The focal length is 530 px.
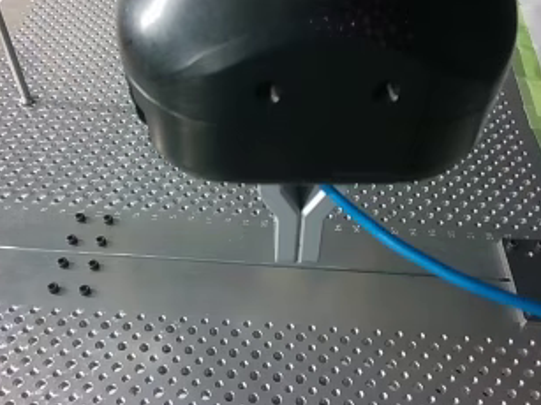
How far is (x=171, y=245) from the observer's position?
1.808 ft

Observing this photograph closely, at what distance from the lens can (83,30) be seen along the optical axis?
824 mm

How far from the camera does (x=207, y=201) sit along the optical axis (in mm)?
595

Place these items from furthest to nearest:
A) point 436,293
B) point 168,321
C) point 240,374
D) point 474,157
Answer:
point 474,157 > point 436,293 > point 168,321 > point 240,374

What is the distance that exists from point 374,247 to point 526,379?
0.182m

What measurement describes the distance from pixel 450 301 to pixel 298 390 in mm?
176

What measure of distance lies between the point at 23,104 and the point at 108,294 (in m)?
0.333

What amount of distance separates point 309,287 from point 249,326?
7.3cm

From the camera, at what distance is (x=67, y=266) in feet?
1.732

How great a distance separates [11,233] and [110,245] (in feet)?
0.346

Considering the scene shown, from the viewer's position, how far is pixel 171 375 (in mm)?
456

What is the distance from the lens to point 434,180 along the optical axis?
0.633 meters

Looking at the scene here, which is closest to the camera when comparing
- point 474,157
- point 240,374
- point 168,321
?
point 240,374

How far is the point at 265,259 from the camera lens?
54.4 centimetres

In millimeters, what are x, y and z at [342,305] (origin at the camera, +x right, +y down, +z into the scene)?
(69, 99, 511)

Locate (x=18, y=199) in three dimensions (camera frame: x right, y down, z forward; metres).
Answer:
(-0.277, -0.003, 0.586)

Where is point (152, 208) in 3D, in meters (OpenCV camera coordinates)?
(-0.130, 0.007, 0.585)

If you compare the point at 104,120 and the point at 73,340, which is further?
the point at 104,120

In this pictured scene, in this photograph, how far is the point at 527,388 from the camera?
1.516 ft

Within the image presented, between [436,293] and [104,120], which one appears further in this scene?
[104,120]

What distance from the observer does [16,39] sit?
80.2 cm

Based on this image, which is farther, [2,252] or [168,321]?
[2,252]

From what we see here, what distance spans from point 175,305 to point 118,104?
0.323m
